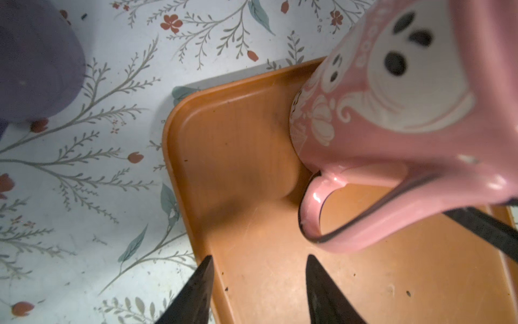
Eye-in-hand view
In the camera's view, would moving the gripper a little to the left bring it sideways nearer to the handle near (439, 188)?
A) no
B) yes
A)
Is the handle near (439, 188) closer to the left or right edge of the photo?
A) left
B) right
B)
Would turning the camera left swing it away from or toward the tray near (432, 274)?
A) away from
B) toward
A)
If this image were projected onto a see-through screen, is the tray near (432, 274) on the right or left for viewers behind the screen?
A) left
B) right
A)
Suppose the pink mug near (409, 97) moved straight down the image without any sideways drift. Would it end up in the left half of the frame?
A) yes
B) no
B)
